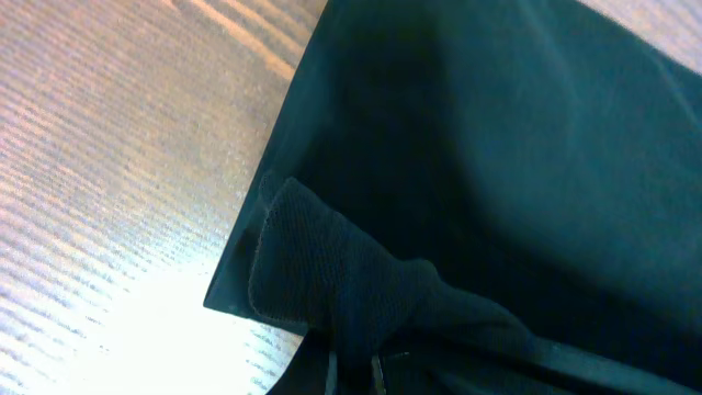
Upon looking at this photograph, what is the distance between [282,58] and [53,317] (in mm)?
159

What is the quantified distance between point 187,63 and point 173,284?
0.352ft

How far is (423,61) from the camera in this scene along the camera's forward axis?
0.668 ft

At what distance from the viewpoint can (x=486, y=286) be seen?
0.205 meters

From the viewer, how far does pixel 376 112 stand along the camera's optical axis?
19.6 centimetres

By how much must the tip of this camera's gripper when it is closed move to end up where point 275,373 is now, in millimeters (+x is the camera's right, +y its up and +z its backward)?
(-37, -52, -78)

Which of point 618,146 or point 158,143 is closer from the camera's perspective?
point 158,143

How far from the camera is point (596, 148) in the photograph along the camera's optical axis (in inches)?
8.97

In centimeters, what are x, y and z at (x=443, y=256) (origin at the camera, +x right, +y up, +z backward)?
(5.1, -3.3, -20.1)

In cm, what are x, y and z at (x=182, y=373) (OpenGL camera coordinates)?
(-7.9, -8.1, -16.4)

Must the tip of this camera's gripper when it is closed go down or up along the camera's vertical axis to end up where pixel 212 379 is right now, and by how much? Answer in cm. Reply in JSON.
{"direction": "down", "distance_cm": 5.1}

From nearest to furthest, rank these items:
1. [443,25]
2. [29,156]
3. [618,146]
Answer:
1. [29,156]
2. [443,25]
3. [618,146]

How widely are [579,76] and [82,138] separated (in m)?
0.283

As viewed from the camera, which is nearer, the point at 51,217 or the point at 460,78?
the point at 51,217

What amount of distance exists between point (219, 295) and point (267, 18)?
14.3 centimetres

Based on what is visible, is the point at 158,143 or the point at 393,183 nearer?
the point at 158,143

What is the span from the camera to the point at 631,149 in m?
0.233

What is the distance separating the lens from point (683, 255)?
23.5 cm

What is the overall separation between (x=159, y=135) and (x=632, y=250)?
288 mm

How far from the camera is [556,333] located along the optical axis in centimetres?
21.2

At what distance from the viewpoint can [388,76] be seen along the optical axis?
199mm

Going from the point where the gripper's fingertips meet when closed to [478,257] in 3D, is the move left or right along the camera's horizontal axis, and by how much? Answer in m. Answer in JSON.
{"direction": "right", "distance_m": 0.073}

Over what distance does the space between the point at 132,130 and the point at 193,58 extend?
0.045m

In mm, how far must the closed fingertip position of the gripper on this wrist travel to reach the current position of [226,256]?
98

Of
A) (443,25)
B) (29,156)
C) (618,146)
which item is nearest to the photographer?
(29,156)

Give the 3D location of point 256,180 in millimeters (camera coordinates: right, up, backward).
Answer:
(-49, 9, -178)

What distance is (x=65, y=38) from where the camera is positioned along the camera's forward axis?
163mm
